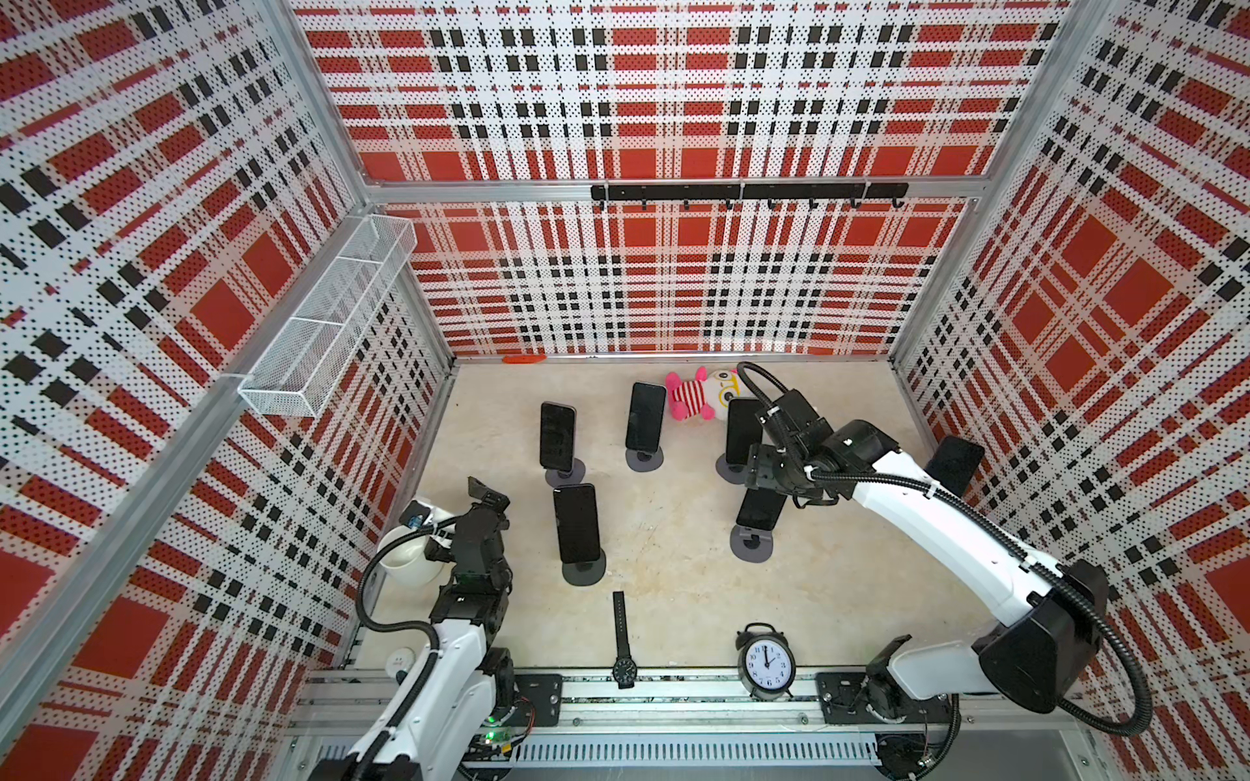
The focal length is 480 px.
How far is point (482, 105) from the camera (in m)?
0.812
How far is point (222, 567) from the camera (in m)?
0.627
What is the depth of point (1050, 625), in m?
0.392
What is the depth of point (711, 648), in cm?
80.7
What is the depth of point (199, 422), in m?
0.572
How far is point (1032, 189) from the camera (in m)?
0.835
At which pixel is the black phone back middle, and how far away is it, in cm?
(644, 427), 96.3 cm
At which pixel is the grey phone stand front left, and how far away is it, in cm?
(590, 572), 88.2 cm
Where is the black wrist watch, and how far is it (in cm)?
(625, 671), 77.2 cm
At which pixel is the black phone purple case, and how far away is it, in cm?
(579, 535), 82.7 cm
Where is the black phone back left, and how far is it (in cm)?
(558, 420), 90.5 cm
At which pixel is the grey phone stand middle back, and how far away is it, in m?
(643, 461), 1.030 m
